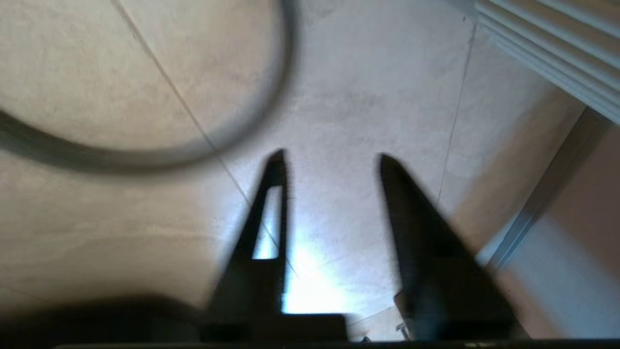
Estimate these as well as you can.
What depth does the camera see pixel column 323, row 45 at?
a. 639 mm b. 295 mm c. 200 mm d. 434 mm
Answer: b
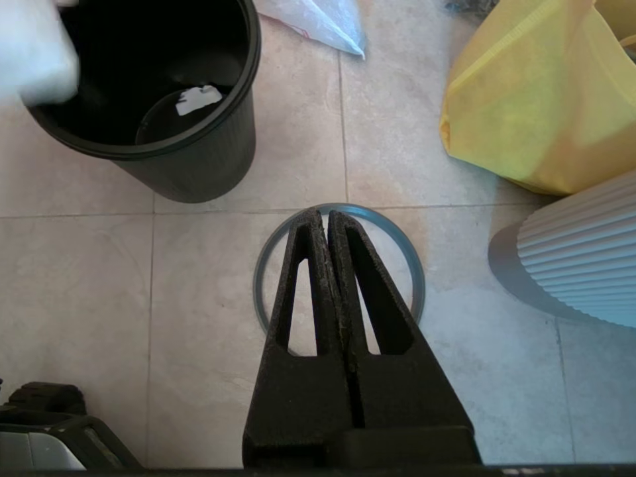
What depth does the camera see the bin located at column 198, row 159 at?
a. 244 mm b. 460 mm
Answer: b
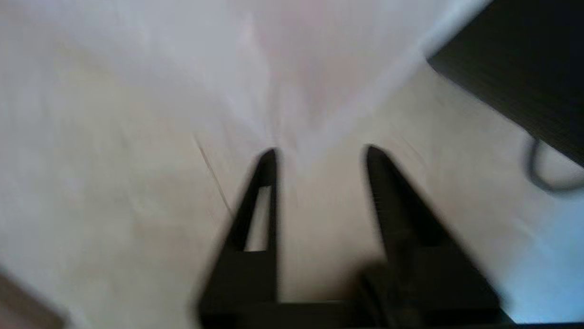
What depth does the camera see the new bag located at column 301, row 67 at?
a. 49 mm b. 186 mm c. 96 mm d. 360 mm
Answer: d
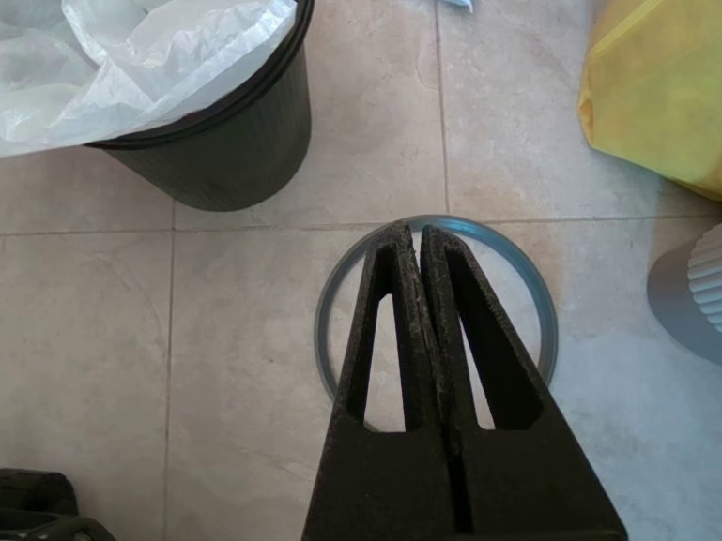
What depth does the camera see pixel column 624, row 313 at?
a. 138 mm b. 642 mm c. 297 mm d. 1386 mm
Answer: b
